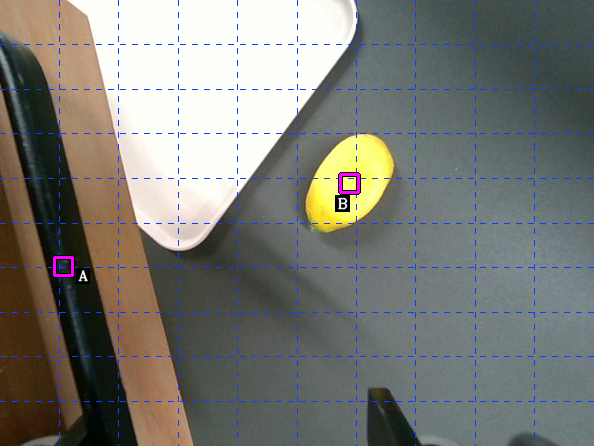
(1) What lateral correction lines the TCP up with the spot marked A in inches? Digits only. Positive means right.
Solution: -1.8
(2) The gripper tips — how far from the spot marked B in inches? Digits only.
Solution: 8.1
